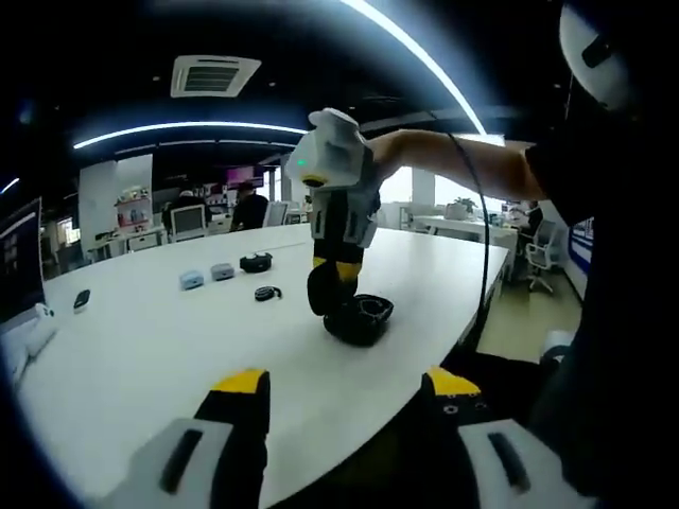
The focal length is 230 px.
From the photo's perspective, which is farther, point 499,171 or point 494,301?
point 494,301

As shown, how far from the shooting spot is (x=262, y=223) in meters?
2.24

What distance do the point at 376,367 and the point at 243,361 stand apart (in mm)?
124

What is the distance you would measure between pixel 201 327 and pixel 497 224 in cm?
253.3

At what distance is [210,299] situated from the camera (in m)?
0.31

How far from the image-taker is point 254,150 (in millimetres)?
5269

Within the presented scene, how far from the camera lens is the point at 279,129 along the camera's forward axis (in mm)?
3967

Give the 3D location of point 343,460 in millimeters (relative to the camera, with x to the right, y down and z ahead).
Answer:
(-1, 115, 97)

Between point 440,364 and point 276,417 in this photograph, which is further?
point 440,364

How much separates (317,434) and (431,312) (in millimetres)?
216

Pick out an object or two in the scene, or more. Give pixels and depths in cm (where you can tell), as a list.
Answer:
- earbud case [362, 318]: 22.3 cm
- long white oval table [138, 351]

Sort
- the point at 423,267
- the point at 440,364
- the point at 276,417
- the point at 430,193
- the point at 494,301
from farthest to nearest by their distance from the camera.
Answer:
the point at 430,193 > the point at 494,301 > the point at 423,267 > the point at 440,364 > the point at 276,417

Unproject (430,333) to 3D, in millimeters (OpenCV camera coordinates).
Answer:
(96, 74, 231)

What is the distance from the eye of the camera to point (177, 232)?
208.2cm

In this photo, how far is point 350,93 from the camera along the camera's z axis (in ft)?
9.30

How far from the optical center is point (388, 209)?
5269 mm

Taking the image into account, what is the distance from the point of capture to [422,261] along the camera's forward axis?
521 mm

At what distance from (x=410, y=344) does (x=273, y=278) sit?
28.3 centimetres
